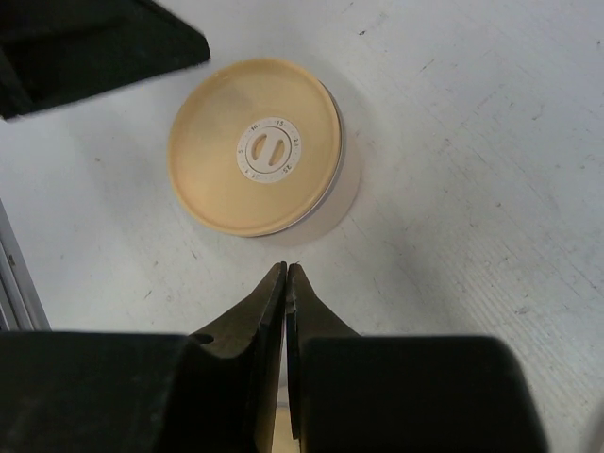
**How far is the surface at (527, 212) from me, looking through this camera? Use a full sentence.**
Measured from the camera, the surface at (527, 212) is 23.7 centimeters away.

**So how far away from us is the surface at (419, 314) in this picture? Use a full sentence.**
The range from the camera to the surface at (419, 314) is 25.1 centimeters.

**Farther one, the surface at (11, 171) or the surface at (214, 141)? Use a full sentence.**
Of the pair the surface at (11, 171) and the surface at (214, 141), the one farther out is the surface at (11, 171).

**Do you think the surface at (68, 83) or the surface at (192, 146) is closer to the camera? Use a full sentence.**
The nearer to the camera, of the surface at (68, 83) and the surface at (192, 146), is the surface at (68, 83).

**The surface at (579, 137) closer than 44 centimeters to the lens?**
Yep

